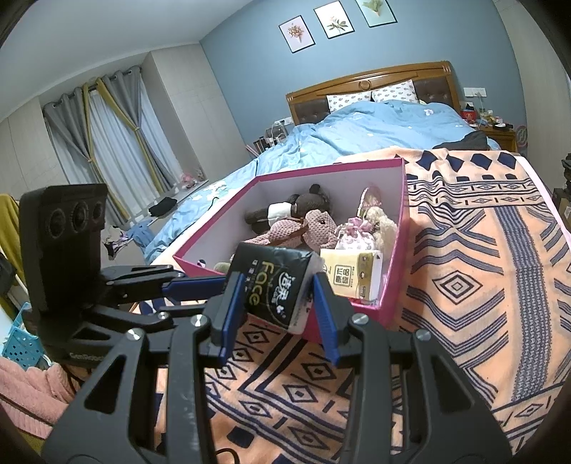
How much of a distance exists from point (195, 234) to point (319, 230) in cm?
19.5

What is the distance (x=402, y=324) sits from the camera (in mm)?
196

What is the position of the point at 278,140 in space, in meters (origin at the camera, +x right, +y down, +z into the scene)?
(0.016, -0.993, 2.486)

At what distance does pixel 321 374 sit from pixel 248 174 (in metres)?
1.279

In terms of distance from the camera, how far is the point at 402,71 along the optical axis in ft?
4.503

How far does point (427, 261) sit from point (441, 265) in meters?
0.023

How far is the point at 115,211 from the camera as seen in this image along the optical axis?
6.366ft

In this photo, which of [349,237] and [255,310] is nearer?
[255,310]

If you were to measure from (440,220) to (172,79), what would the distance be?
9.500 feet

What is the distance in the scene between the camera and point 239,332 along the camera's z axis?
27.5 cm

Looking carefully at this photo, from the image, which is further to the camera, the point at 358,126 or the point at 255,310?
the point at 358,126

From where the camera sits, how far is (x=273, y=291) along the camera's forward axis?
0.121 metres

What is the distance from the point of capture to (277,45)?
1.857m

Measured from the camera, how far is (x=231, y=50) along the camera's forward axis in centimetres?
213.9

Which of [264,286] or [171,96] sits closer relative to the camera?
[264,286]

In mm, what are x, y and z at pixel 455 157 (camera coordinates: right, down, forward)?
(418, -154, 372)

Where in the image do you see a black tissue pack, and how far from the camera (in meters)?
(274,285), 0.122 meters

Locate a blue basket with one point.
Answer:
[19, 342]

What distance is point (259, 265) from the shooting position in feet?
0.441
